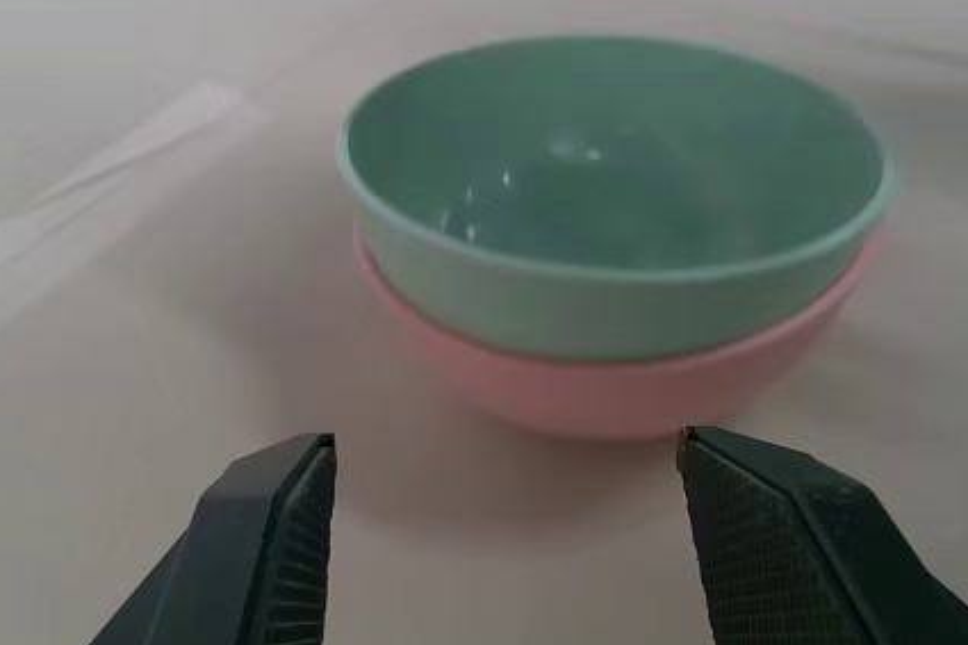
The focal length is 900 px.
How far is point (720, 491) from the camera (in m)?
0.09
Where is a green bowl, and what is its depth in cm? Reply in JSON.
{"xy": [686, 213], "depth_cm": 26.9}
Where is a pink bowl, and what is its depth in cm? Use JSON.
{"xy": [650, 399], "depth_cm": 20.0}
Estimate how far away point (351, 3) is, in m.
0.47
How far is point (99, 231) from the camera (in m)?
0.36
